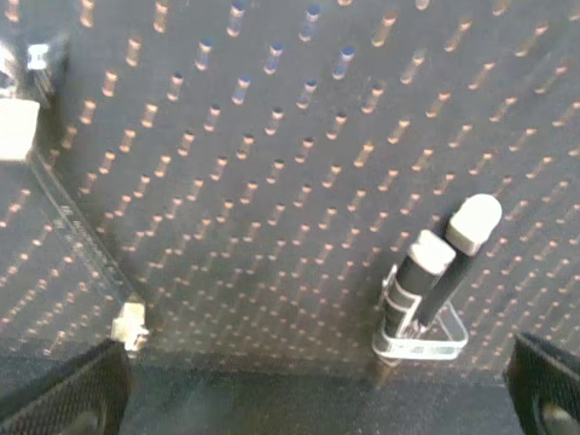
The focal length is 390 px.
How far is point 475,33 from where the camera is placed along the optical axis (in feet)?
0.44

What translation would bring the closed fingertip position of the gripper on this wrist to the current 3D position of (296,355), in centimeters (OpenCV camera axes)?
(0.0, 6.8, 19.7)

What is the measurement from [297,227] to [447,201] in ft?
0.24

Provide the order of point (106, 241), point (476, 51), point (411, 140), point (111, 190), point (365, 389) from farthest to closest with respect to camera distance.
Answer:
point (365, 389), point (106, 241), point (111, 190), point (411, 140), point (476, 51)

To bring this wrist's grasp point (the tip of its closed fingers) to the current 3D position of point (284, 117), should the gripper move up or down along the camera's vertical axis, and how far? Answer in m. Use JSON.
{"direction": "up", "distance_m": 0.076}

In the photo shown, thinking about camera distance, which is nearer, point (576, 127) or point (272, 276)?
point (576, 127)

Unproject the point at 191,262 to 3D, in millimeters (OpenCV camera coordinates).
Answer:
(-56, 26, 228)

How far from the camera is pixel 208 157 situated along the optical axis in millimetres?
176

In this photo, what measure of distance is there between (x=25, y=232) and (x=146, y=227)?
0.07 meters

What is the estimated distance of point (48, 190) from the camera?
18.8 cm

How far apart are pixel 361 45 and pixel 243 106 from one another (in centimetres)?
5.1

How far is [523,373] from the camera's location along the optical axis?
0.08 m

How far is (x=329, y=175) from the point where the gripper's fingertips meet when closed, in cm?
9.9

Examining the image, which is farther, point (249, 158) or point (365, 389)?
point (365, 389)

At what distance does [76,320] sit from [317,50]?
0.823ft

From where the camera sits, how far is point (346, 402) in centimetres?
28.2

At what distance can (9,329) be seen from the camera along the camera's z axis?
29.8 centimetres

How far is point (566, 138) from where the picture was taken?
0.511ft

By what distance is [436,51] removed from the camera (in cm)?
13.8

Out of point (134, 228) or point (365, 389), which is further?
point (365, 389)

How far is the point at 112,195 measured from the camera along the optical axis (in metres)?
0.20

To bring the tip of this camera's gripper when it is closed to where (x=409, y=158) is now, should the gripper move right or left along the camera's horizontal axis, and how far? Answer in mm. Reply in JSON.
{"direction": "right", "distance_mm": 47}

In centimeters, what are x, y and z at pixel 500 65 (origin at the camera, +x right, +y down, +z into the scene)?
(7.8, -5.6, 14.0)

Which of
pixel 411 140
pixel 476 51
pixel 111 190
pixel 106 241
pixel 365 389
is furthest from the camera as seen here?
pixel 365 389

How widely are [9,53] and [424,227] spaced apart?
0.620ft

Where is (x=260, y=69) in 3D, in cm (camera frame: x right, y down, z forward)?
(-1.1, -5.5, 14.7)

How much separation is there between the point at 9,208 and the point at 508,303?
11.27 inches
